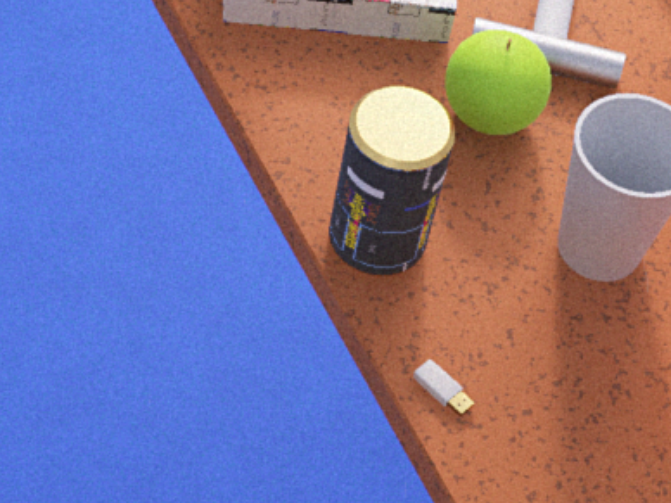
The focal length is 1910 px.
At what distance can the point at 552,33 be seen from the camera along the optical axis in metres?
1.373

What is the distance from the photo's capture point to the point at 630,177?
1.281 m

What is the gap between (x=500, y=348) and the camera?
124.1 centimetres

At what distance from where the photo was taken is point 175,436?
2.244m

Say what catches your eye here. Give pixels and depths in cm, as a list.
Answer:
- cup (633, 161): 127.1 cm
- plug (443, 388): 120.9 cm

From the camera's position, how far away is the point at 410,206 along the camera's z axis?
3.934 feet

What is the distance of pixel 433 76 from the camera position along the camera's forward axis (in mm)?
1369

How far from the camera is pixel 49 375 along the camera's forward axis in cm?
227.2

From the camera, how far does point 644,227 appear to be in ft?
4.002
